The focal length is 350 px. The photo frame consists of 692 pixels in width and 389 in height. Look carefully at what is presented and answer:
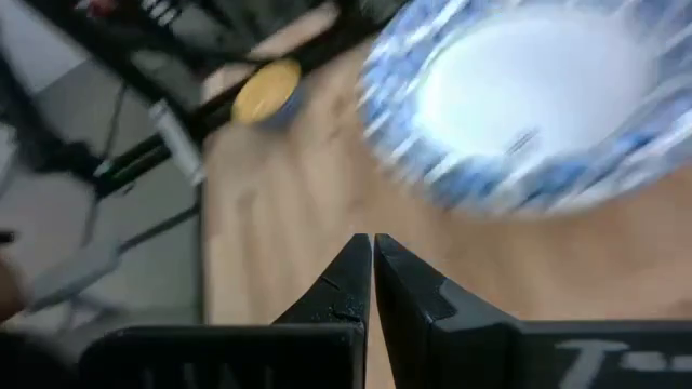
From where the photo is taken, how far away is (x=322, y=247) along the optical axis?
0.452 metres

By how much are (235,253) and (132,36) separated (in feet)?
1.217

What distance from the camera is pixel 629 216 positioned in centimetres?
32.2

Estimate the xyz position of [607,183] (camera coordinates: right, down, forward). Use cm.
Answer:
(10.6, -0.4, 14.1)

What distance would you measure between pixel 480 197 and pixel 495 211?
0.011 m

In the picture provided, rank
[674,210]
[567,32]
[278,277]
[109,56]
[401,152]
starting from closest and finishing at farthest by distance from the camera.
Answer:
[401,152] < [567,32] < [674,210] < [278,277] < [109,56]

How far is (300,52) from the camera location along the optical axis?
2.155 feet

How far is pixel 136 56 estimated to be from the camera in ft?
1.858

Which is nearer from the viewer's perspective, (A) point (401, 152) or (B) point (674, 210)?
(A) point (401, 152)

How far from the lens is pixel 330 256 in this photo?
44.1cm

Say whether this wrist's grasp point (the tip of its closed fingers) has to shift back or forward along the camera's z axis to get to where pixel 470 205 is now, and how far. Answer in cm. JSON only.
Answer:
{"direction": "forward", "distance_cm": 5.9}

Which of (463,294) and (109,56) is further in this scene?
(109,56)

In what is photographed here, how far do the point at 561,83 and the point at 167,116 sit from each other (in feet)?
1.998

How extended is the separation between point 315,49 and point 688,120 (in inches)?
22.86

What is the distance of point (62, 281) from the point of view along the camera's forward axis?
823mm

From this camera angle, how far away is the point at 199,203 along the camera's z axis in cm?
60.6

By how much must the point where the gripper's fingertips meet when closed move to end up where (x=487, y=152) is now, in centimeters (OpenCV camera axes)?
(7.2, -4.2, 9.2)

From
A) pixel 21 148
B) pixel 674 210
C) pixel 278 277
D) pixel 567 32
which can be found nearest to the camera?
pixel 567 32

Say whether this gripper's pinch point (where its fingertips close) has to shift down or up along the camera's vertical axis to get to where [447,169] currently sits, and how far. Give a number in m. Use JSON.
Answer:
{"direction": "up", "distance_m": 0.031}

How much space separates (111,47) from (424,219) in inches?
20.89

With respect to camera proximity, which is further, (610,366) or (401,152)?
(401,152)

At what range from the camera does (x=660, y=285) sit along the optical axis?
0.952 feet

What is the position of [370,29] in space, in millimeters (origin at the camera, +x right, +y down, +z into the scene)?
(47, -287, 611)

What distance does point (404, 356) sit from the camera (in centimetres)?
7.5

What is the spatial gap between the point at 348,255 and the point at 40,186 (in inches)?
154.11

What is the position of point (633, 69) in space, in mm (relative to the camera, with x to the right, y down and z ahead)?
(157, -67, 189)

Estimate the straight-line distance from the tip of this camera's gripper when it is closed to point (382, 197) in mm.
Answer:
340
